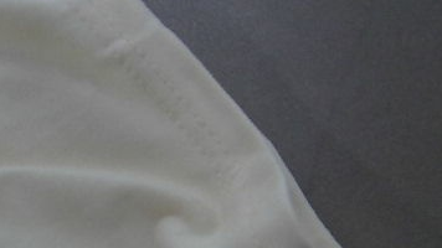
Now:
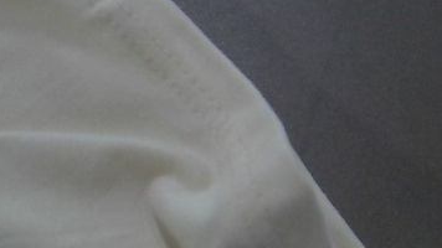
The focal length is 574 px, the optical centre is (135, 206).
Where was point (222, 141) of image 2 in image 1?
[228, 184]
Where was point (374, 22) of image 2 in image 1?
[382, 66]
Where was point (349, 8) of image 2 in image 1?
[358, 50]
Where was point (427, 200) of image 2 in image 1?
[427, 247]
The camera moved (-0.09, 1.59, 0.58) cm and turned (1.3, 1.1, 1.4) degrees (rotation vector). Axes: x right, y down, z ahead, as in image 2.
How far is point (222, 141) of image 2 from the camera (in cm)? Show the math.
In image 1: (228, 184)
Lens distortion: small
With the camera's turn undone = (228, 184) rotated by (-1.3, -1.1, -1.4) degrees = (216, 195)
Parallax in y = 195 - 141 = 54 px
Pixels from centre = 195 - 206 = -11 px
Depth = (focal length * move down - pixels from centre * move ahead) / parallax = (574 * 1.59 - (-11) * 0.58) / 54 = (912.66 - (-6.38)) / 54 = 919.04 / 54 = 17.0 cm
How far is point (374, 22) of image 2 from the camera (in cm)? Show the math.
In image 1: (382, 66)
Lens distortion: small
With the camera's turn undone = (382, 66) rotated by (-1.3, -1.1, -1.4) degrees = (364, 75)
Parallax in y = 75 - 22 = 53 px
Pixels from centre = 75 - 206 = -131 px
Depth = (focal length * move down - pixels from centre * move ahead) / parallax = (574 * 1.59 - (-131) * 0.58) / 53 = (912.66 - (-75.98)) / 53 = 988.64 / 53 = 18.7 cm
